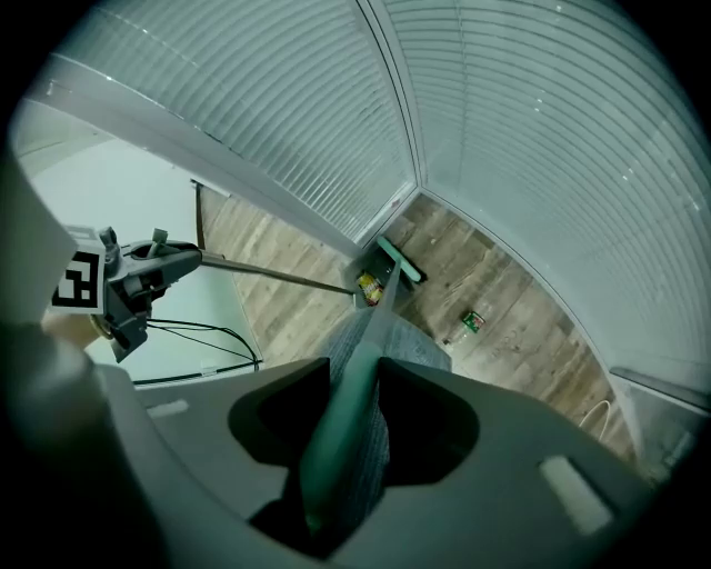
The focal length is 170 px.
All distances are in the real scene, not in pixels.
How far is point (437, 131) from point (348, 183)?

31.8 cm.

How far is point (261, 250) from point (340, 278)?

70.7 cm.

How far is point (304, 199) from point (402, 219)?

47.5 cm.

Which is the far one, point (437, 131) or point (402, 219)?

Point (402, 219).

